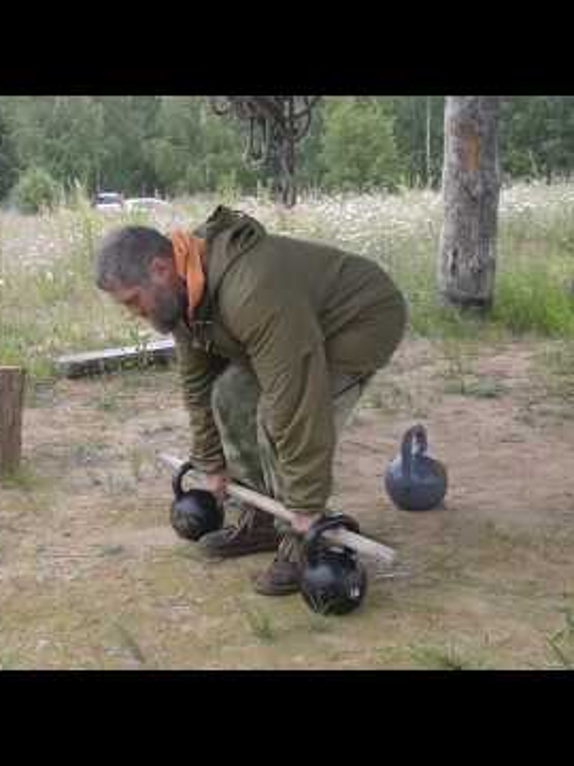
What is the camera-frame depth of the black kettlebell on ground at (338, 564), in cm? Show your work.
Edges: (334, 513), (333, 615)
Physical size across the view ≈ 36.3 cm
Size in pixels = √((334 − 333)² + (615 − 513)²) = 102 px
Focal length ≈ 1000 px
Distance = focal length × physical size / size in pixels = 1000 × 36.3 / 102 = 355.9 cm
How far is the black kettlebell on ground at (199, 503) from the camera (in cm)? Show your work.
Edges: (188, 461), (189, 541)
Physical size across the view ≈ 34.5 cm
Size in pixels = √((189 − 188)² + (541 − 461)²) = 80 px
Distance = focal length × physical size / size in pixels = 1000 × 34.5 / 80 = 431.2 cm
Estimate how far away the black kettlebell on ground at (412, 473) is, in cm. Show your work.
Edges: (417, 424), (416, 512)
Physical size across the view ≈ 40.4 cm
Size in pixels = √((417 − 416)² + (512 − 424)²) = 88 px
Distance = focal length × physical size / size in pixels = 1000 × 40.4 / 88 = 459.1 cm
